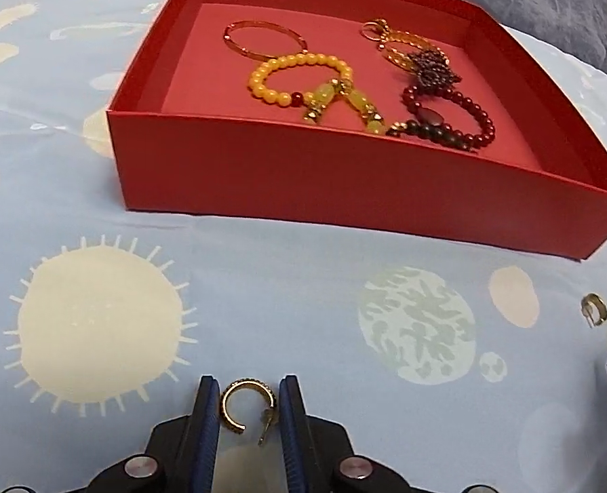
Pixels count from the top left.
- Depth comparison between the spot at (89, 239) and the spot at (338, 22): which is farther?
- the spot at (338, 22)
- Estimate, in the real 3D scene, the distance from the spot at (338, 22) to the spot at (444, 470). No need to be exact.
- roughly 13in
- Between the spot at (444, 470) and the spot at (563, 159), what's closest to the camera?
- the spot at (444, 470)
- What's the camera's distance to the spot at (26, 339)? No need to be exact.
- roughly 5in
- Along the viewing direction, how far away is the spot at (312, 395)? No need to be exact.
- roughly 5in
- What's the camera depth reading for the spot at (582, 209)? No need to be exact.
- roughly 6in
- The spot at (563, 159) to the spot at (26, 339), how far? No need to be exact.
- roughly 11in
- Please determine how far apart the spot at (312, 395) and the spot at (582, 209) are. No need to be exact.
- roughly 6in
